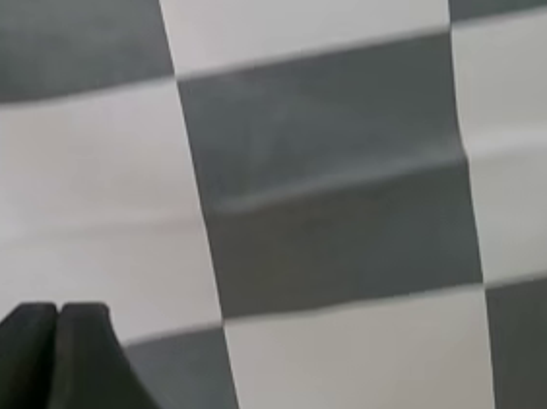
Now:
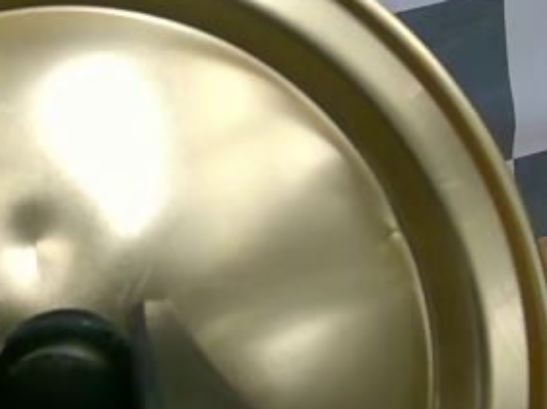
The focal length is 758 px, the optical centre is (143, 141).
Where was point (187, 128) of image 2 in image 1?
out of view
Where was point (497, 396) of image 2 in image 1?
out of view
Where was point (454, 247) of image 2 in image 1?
out of view
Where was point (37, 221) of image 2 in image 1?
out of view
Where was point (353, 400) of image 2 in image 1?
out of view
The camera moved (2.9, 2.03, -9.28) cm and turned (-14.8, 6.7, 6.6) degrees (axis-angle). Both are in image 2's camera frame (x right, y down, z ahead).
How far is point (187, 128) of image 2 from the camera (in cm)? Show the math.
Same point in image 1: out of view, so can't triangulate
Estimated depth ~ 15.0 cm
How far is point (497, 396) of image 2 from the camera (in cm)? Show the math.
Same point in image 1: out of view, so can't triangulate
Estimated depth ~ 13.4 cm
